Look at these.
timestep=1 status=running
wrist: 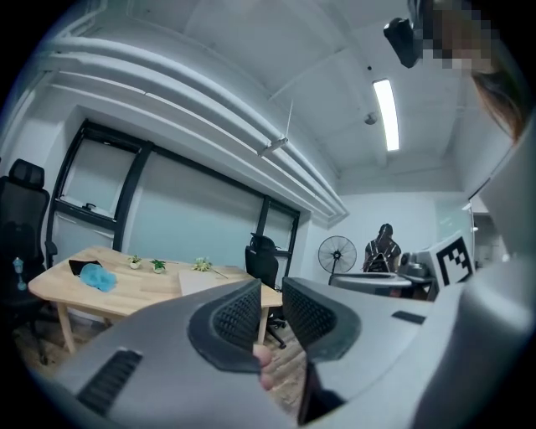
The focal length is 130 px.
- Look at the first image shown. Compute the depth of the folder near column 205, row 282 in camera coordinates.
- 2.1 feet
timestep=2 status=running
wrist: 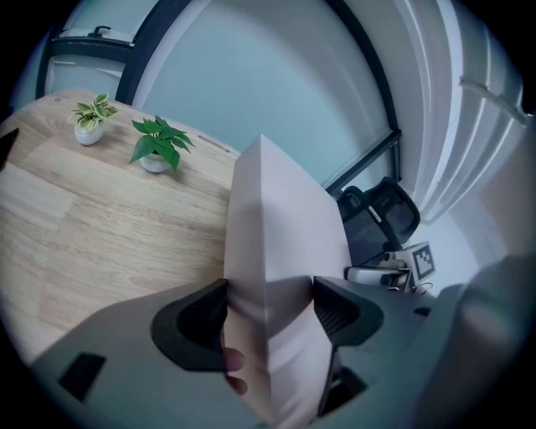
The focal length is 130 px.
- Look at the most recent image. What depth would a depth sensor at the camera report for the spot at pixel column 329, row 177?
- 3.7 feet
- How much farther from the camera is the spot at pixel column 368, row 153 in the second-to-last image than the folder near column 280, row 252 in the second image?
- 6.9 feet
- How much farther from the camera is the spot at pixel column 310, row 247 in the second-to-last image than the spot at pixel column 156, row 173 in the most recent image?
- 7.2 feet
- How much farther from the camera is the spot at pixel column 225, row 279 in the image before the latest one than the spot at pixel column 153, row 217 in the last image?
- 2.5 feet
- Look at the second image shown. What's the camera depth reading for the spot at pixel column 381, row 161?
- 3.5 feet
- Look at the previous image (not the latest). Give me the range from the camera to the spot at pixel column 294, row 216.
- 8.0 feet
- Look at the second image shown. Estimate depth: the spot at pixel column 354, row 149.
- 3.0 feet
